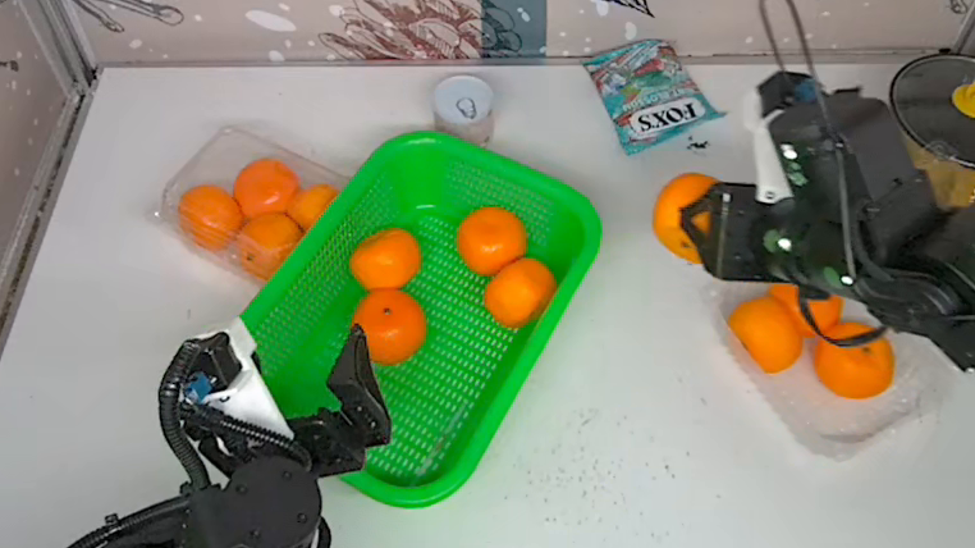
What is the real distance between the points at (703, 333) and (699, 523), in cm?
19.4
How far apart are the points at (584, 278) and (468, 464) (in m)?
0.220
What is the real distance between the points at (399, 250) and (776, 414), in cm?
41.1
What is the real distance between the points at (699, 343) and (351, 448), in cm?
45.1
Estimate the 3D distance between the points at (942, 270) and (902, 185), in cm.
6.4
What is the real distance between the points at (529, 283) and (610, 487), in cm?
20.6
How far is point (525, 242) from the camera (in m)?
1.005
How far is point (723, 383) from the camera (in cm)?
94.9
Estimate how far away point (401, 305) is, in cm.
93.8
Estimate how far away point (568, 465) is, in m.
0.892
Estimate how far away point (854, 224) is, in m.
0.523
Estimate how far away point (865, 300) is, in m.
0.514
